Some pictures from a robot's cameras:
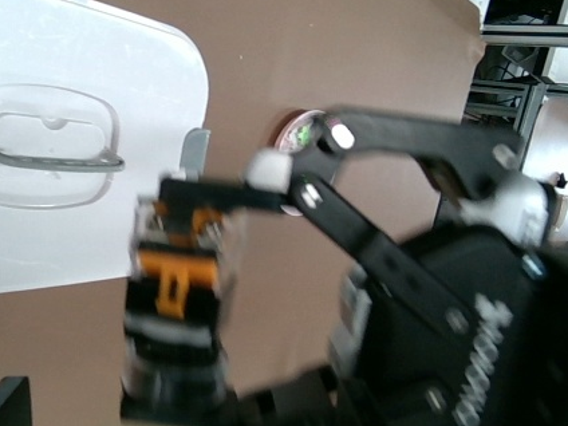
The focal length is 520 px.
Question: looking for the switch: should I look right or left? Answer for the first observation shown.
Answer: left

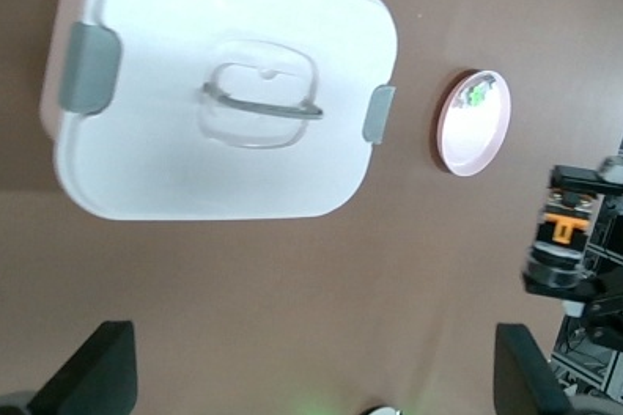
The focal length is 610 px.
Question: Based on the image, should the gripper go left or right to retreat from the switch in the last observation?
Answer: left

